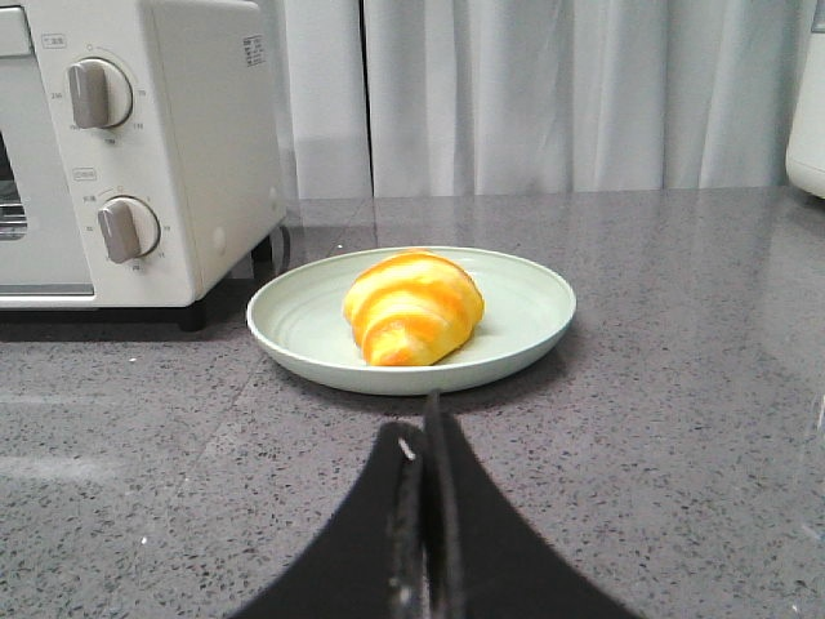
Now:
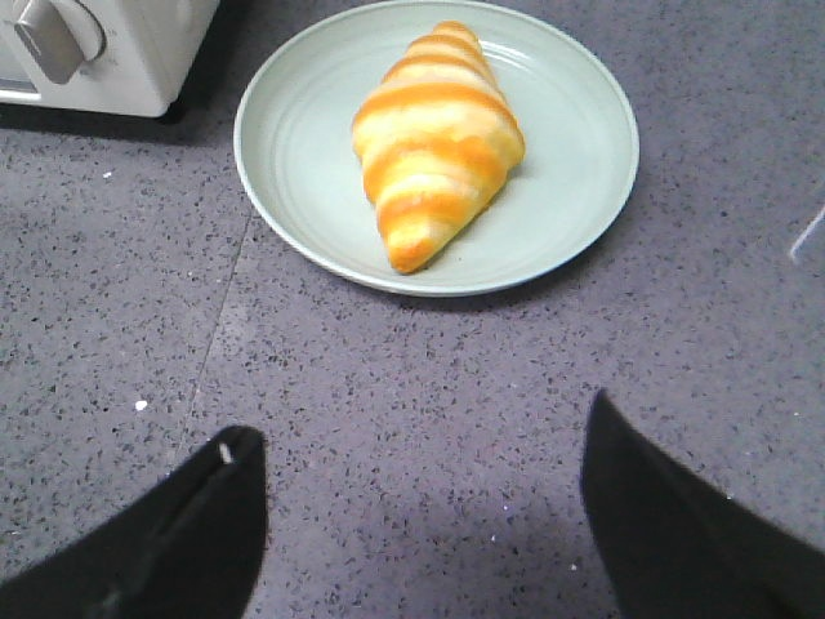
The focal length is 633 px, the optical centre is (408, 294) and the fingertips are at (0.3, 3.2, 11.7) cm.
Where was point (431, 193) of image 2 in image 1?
[408, 315]
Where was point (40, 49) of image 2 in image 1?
[112, 232]
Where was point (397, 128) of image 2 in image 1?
[379, 282]
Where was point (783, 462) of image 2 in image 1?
[775, 492]
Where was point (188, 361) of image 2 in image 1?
[181, 461]
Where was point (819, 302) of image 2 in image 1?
[768, 391]
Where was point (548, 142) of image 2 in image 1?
[506, 319]
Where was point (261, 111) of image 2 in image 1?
[270, 307]
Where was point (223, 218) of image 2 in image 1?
[229, 375]
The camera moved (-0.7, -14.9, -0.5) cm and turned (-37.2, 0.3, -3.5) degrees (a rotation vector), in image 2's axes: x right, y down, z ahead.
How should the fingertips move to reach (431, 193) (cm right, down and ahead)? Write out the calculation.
Same point in image 1: (408, 315)
Lens distortion: small
Corrected for the turn = (408, 315) rotated by (37.2, -0.3, 3.5) degrees = (418, -154)
Parallax in y = -154 - 193 = -347 px
Pixels from centre = -154 - 294 = -448 px
Depth = (focal length · move down - pixels from centre · move ahead) / parallax = (633 · (-14.9) - (-448) · (-0.5)) / (-347) = (-9431.7 - 224) / (-347) = -9655.7 / (-347) = 27.8 cm
Right of the camera = (x - centre x) · depth / focal length = (431 - 408) · 27.8 / 633 = 1.0 cm
Down from the camera = (y - centre y) · depth / focal length = (193 - 294) · 27.8 / 633 = -4.4 cm
Offset = (right, down, depth) - fingertips = (1.0, -4.4, 27.8) - (0.3, 3.2, 11.7) = (0.7, -7.6, 16.1) cm
Between the fingers? no
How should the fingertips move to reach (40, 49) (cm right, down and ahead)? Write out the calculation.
Same point in image 1: (112, 232)
Lens distortion: small
Corrected for the turn = (112, 232) rotated by (37.2, -0.3, 3.5) degrees = (19, -323)
Parallax in y = -323 - 49 = -372 px
Pixels from centre = -323 - 294 = -617 px
Depth = (focal length · move down - pixels from centre · move ahead) / parallax = (633 · (-14.9) - (-617) · (-0.5)) / (-372) = (-9431.7 - 308.5) / (-372) = -9740.2 / (-372) = 26.2 cm
Right of the camera ≈ -15.1 cm
Down from the camera ≈ -10.0 cm
Offset = (right, down, depth) - fingertips = (-15.1, -10.0, 26.2) - (0.3, 3.2, 11.7) = (-15.4, -13.2, 14.5) cm
Between the fingers? no
